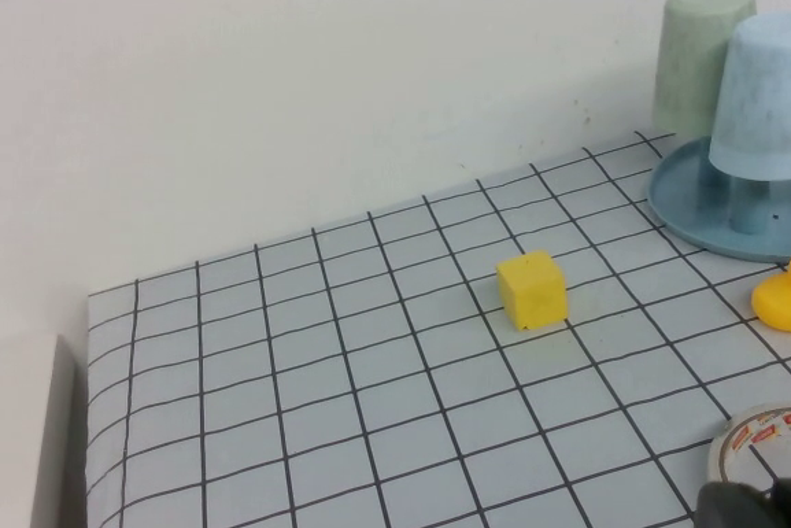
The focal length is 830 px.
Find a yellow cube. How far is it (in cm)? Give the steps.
Position in the image: (531, 279)
Endpoints: (522, 256), (544, 325)
Size in the image = √((544 - 522)² + (325 - 256)²) = 72 px
Physical size ≈ 4.8 cm
Distance from the camera = focal length · physical size / size in the image = 830 · 4.8 / 72 = 55.3 cm
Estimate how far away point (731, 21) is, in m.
0.55
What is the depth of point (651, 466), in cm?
44.5
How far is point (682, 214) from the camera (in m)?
0.63
